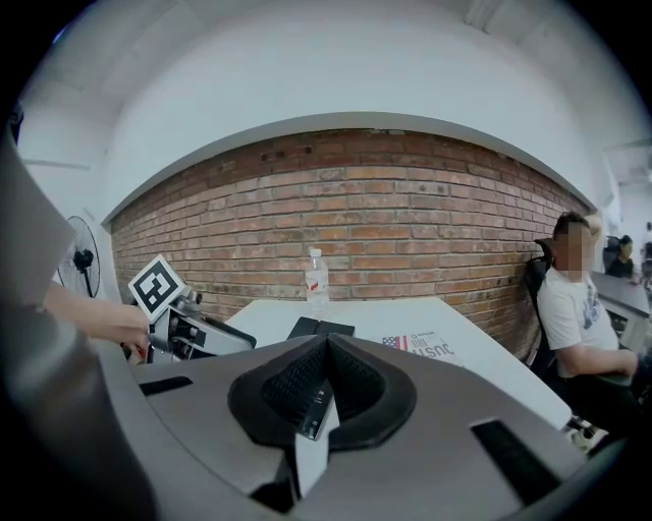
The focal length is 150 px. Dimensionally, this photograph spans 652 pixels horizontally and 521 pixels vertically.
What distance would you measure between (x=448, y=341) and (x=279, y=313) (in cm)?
53.7

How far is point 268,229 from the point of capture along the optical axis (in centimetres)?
61.7

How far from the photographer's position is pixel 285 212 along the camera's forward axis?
59.9cm

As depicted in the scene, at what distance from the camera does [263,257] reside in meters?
0.64

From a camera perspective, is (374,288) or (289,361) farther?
(374,288)

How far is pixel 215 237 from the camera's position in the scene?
65.2cm

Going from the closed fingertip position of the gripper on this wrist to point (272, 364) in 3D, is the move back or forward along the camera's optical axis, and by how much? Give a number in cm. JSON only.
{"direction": "back", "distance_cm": 4.2}

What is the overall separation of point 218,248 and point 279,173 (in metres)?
0.46

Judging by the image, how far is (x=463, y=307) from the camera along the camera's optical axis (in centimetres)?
56.9

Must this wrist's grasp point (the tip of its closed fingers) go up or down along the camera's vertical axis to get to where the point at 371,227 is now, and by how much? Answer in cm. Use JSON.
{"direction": "up", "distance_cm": 17.6}

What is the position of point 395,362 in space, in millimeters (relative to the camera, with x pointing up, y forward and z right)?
(-53, 67, 35)

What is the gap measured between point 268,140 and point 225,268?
623 millimetres

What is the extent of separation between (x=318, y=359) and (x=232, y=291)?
75.2cm

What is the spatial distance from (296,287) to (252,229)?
12.55 inches

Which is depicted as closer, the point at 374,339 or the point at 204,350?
the point at 204,350

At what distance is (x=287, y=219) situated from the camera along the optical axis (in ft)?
1.98

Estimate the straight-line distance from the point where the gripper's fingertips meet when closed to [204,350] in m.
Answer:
0.17

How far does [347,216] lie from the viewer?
575mm

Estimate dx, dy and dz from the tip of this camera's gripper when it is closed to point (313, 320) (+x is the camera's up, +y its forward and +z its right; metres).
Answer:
(-0.072, 0.197, -0.022)

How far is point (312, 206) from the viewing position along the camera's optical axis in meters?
0.58

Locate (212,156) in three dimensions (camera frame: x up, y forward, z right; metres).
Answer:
(0.490, 0.547, -0.544)

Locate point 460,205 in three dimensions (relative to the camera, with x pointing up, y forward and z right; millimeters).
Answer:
(231, 514, 567)

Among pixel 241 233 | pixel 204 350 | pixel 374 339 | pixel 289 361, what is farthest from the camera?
pixel 241 233

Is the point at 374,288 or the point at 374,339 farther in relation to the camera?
the point at 374,288

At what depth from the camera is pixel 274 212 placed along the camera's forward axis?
0.60m

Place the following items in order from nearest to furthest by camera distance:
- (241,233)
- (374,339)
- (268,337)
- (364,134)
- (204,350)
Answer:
(204,350) < (374,339) < (268,337) < (364,134) < (241,233)

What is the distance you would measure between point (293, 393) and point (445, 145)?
0.89m
